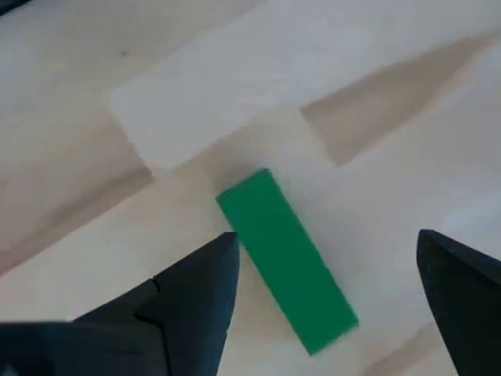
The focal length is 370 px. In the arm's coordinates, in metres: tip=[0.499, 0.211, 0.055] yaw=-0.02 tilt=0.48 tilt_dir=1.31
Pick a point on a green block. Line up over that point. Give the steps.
Green block: at (285, 260)
Where the gripper would land: (310, 238)
Offset right in the picture ≈ -0.010 m
Offset up in the picture ≈ -0.008 m
Picture right, in the arm's axes = (cos(yaw), sin(yaw)) = (cos(-0.02), sin(-0.02)) = (1.000, -0.020)
Picture up, in the arm's axes = (-sin(yaw), cos(yaw)) = (0.020, 1.000)
Move = offset right × picture right + offset up × picture up = -0.010 × (1.000, -0.020) + (-0.008) × (0.020, 1.000) = (-0.010, -0.008) m
New position = tip + move = (0.499, 0.211) + (-0.010, -0.008) = (0.489, 0.203) m
Length of the move = √((-0.010)² + (-0.008)²) = 0.013 m
Lined up before moving (within 0.02 m)? 0.013 < 0.02, so yes
